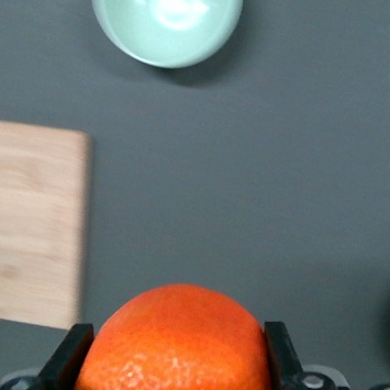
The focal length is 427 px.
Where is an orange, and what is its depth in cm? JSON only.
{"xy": [170, 380], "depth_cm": 12.0}
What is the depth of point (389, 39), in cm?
43.6
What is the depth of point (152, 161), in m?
0.481
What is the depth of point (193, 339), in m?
0.129
